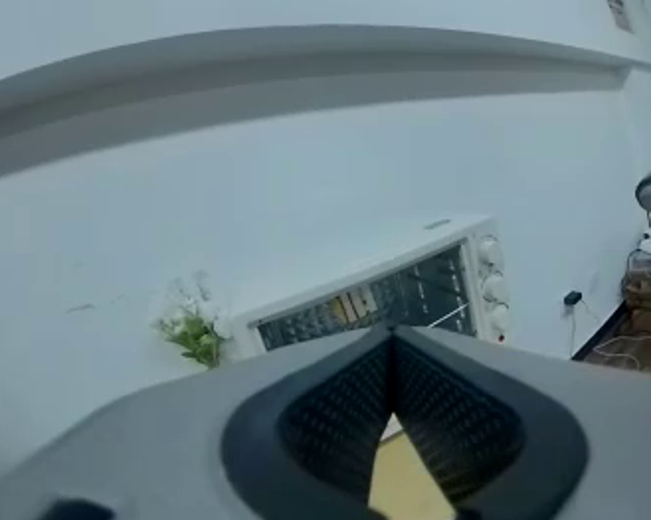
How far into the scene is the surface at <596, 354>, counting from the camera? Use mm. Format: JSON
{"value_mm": 1140}

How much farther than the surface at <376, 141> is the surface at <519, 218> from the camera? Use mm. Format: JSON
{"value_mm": 174}

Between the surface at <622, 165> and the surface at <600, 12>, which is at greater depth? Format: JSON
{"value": "surface at <622, 165>"}

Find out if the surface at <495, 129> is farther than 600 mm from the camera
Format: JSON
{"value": true}

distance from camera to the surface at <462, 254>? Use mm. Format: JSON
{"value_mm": 441}

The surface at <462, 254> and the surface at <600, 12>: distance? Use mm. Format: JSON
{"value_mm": 1721}

